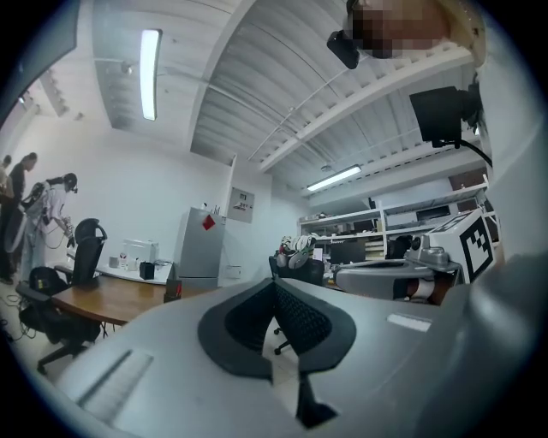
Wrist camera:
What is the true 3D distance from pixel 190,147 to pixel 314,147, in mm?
I get 2269 millimetres.
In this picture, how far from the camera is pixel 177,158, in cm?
Pixel 177,158 sits about 186.2 centimetres away.
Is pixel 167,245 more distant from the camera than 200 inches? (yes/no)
No
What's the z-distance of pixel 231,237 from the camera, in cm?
Roughly 212.7 centimetres from the viewpoint.
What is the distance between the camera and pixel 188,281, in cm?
I'd say 128.1 centimetres.
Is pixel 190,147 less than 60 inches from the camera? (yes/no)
No
